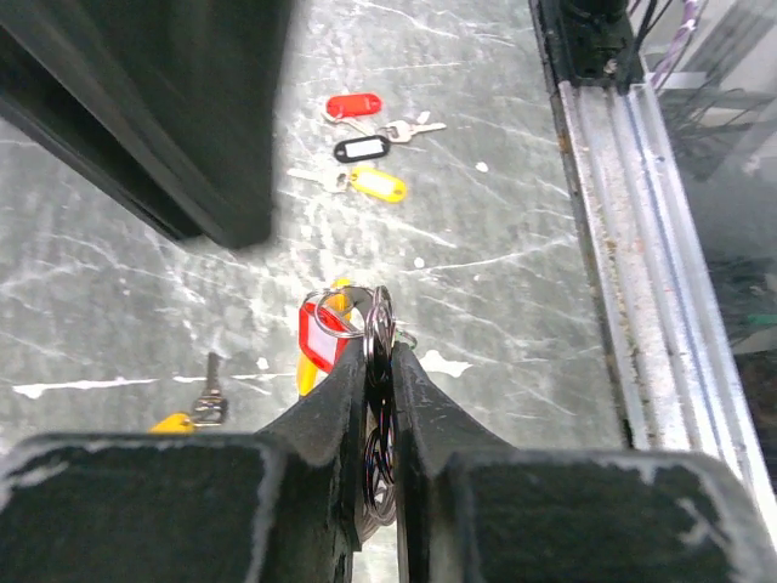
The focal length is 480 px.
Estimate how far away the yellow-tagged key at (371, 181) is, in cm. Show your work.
Physical size ~ 5.0 cm
Edges: (351, 174), (406, 195)
Size in pixels = sqrt((406 - 351)**2 + (195 - 174)**2) = 59 px
Depth = focal length * physical size / size in pixels = 480 * 5.0 / 59 = 40.7 cm
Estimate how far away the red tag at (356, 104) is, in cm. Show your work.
Physical size ~ 4.9 cm
Edges: (326, 107), (381, 102)
Size in pixels = sqrt((381 - 326)**2 + (107 - 102)**2) = 55 px
Depth = focal length * physical size / size in pixels = 480 * 4.9 / 55 = 42.8 cm
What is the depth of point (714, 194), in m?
0.460
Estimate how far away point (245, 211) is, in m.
0.093
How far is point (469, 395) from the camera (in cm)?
34.4
